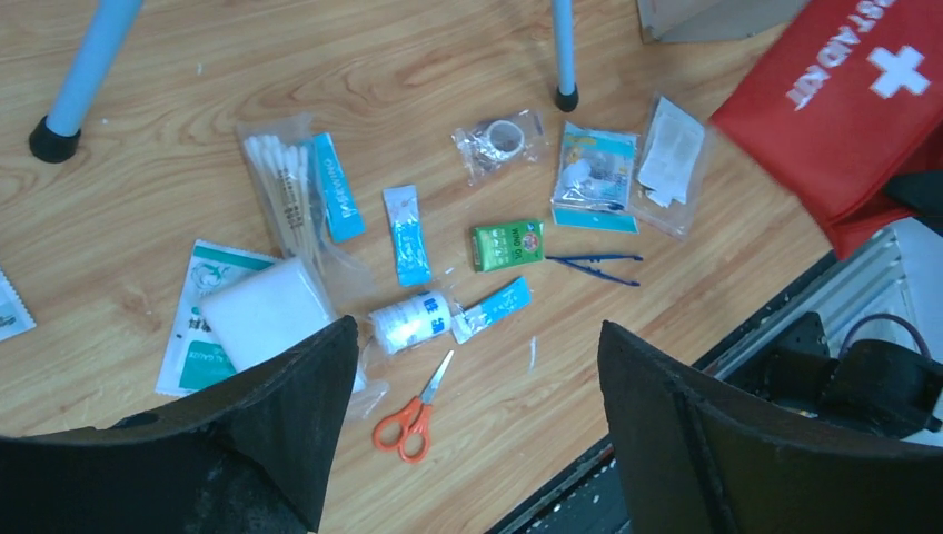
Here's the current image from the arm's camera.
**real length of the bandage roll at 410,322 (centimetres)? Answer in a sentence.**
A ruler laid along the bandage roll at 410,322 would read about 5.6 centimetres.

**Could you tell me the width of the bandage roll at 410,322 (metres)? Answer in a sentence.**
To fit around the bandage roll at 410,322, the fingers should spread 0.032 metres.

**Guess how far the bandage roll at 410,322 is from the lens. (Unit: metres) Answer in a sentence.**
Relative to the camera, the bandage roll at 410,322 sits at a depth of 0.341 metres.

